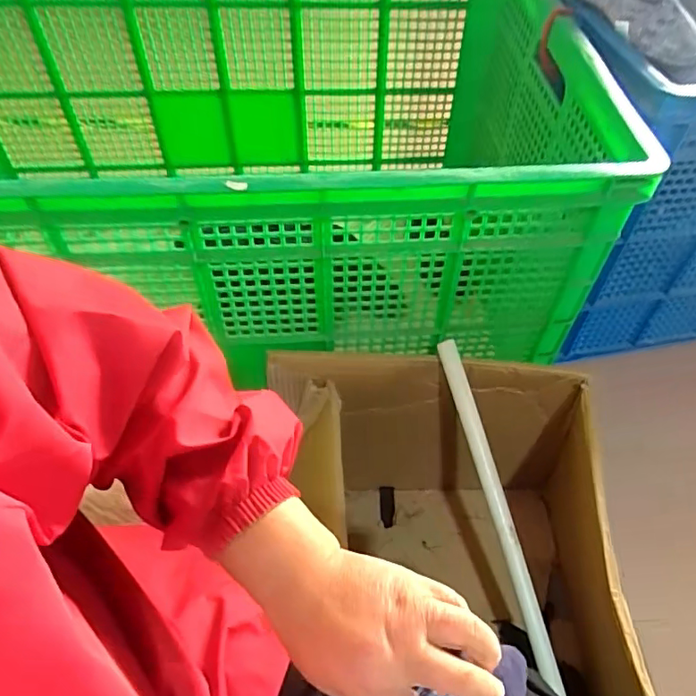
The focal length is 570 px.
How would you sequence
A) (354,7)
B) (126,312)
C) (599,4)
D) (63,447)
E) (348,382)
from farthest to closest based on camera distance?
1. (354,7)
2. (599,4)
3. (348,382)
4. (126,312)
5. (63,447)

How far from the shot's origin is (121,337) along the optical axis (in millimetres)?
345

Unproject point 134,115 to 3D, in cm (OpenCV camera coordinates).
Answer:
(-40.2, -42.6, 119.3)

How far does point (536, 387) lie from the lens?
2.527 feet

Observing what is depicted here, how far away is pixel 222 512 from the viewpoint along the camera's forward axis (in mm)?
326

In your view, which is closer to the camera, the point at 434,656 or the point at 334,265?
the point at 434,656

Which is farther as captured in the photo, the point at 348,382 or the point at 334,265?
the point at 348,382

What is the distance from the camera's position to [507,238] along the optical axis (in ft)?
2.261

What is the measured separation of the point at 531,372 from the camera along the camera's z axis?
75.5 cm

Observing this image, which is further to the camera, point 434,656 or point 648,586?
point 648,586

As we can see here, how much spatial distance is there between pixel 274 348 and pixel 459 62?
2.367 feet

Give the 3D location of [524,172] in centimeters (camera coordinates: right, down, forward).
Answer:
(18.4, -17.3, 61.2)

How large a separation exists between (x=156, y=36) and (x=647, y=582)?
4.046ft

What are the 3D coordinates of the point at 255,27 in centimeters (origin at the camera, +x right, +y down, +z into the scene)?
(-15.4, -53.6, 109.2)

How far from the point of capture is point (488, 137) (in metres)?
1.275

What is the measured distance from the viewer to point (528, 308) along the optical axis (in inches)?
30.19

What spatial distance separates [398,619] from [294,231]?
44.5 cm

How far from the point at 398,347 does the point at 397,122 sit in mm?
694

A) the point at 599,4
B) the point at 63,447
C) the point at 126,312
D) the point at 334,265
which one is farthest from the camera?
the point at 599,4

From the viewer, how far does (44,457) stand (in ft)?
0.869

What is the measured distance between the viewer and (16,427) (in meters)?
0.256

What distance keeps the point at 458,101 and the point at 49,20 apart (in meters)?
0.736

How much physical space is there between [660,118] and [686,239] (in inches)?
10.27
